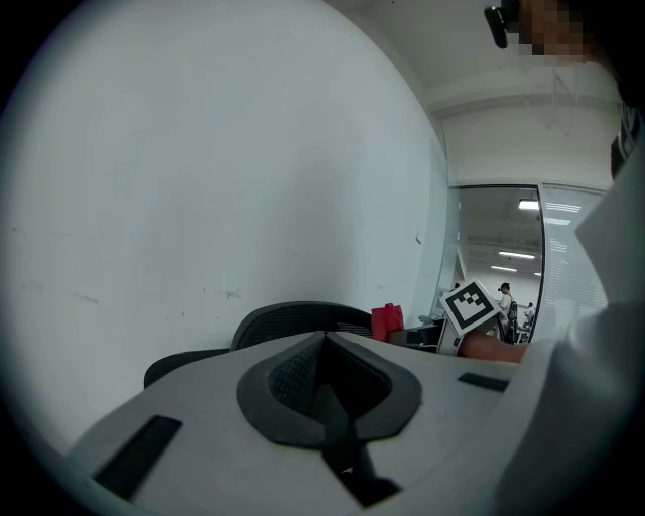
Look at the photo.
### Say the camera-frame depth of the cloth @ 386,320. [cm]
around 26.0 centimetres

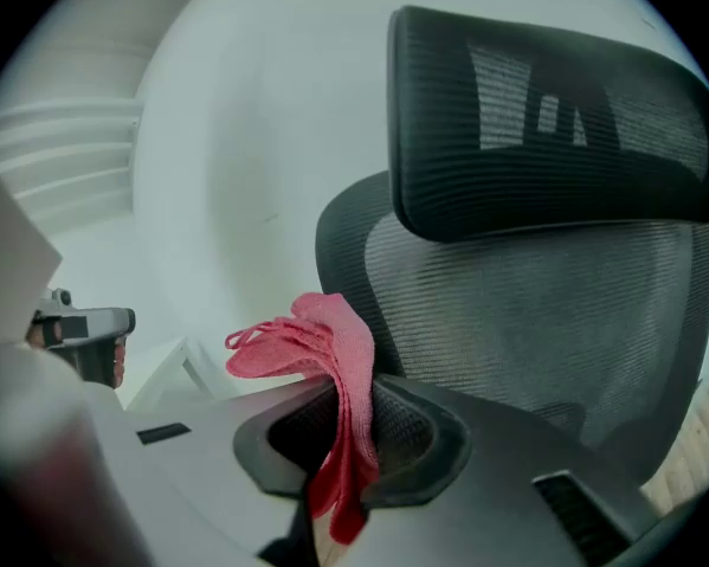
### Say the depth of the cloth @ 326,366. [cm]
around 9.4 centimetres

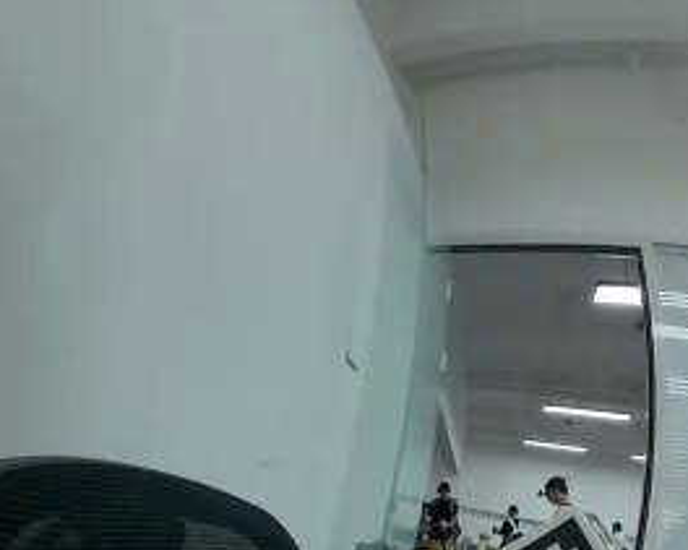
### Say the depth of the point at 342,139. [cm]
around 98.0 centimetres

